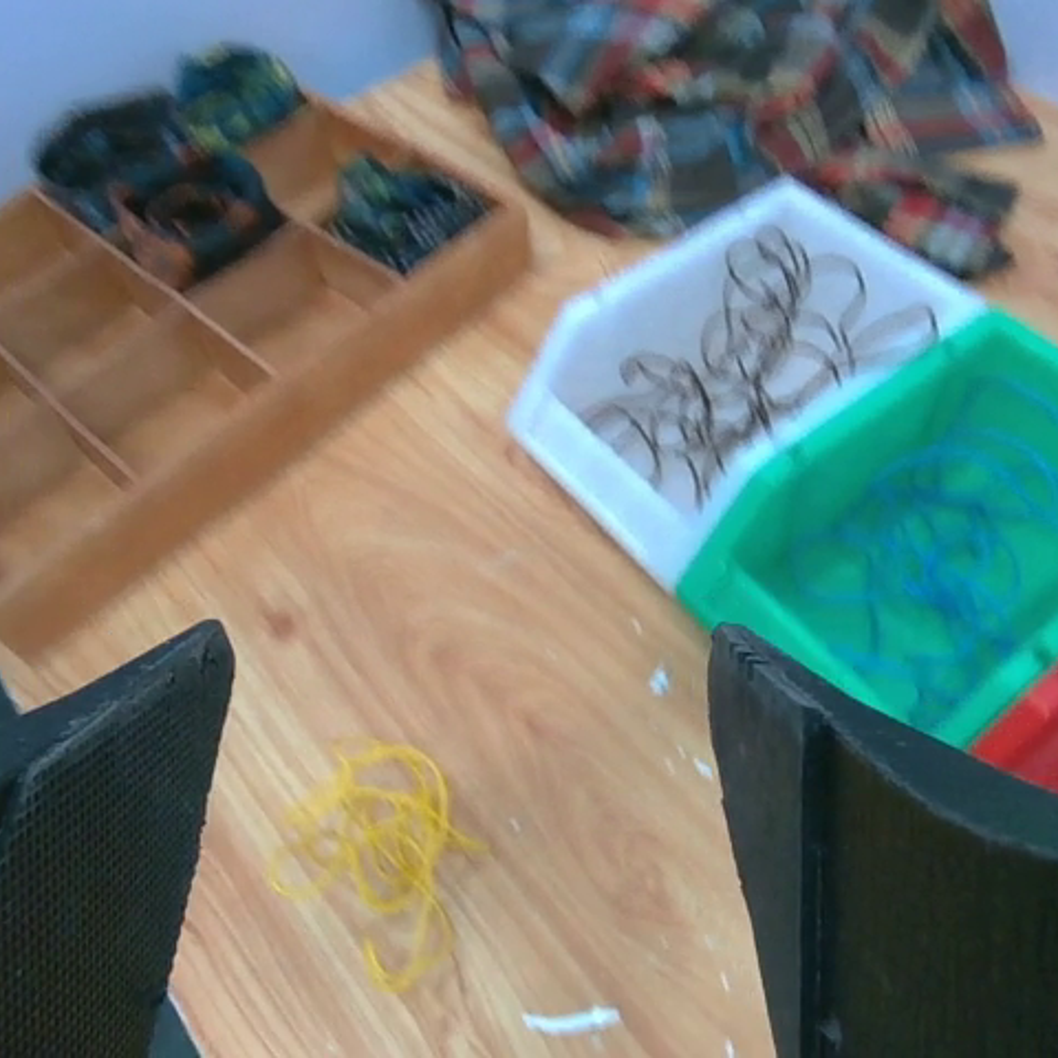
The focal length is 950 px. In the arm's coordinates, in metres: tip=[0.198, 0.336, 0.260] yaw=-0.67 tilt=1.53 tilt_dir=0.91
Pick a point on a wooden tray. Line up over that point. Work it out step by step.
Wooden tray: pixel (164, 391)
Spot straight below the gripper: (549, 989)
Gap right in the image ≈ -0.202 m
Gap up in the image ≈ 0.297 m
Image right, in the arm's axes = (cos(yaw), sin(yaw)) = (cos(-0.67), sin(-0.67)) = (0.784, -0.621)
Image up, in the arm's axes = (-sin(yaw), cos(yaw)) = (0.621, 0.784)
Move = gap right · image right + gap up · image up = -0.202 · (0.784, -0.621) + 0.297 · (0.621, 0.784) = (0.026, 0.358) m
Target = tip + move = (0.198, 0.336) + (0.026, 0.358) = (0.224, 0.694) m
Distance to move = √(0.026² + 0.358²) = 0.359 m
Lined up before moving (within 0.02 m)? 0.359 ≥ 0.02, so no
